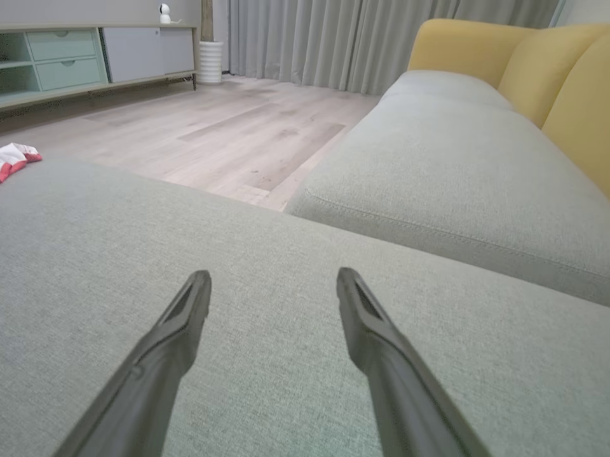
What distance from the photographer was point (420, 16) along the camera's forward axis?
306.7 centimetres

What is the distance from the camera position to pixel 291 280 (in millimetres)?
254

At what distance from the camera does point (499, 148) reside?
28.71 inches

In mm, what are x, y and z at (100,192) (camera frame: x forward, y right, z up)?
(360, -250, 45)

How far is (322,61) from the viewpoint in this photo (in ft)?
11.466

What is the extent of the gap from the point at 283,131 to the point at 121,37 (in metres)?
1.262

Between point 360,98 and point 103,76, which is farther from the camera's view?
point 360,98

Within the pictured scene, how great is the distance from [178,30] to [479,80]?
218.1 cm

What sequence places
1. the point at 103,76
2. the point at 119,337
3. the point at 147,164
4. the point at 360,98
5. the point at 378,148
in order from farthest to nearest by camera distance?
the point at 360,98 > the point at 103,76 > the point at 147,164 > the point at 378,148 > the point at 119,337

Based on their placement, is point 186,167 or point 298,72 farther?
point 298,72

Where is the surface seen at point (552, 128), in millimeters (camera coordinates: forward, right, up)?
(1157, 835, 337)

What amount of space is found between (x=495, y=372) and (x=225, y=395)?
17.1 cm

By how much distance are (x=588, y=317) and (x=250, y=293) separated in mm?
291

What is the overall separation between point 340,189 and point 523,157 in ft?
1.451

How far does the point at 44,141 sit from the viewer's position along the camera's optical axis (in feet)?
4.884

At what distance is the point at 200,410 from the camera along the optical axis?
15.5 cm

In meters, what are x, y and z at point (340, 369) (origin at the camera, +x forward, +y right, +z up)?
(0.188, 0.021, -0.086)

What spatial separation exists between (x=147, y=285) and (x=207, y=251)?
0.206 ft

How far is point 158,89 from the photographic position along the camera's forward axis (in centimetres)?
279.9

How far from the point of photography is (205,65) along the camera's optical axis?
3.061 meters

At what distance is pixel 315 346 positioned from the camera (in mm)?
199

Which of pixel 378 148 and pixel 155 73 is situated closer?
pixel 378 148

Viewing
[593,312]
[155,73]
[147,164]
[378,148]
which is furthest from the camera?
[155,73]
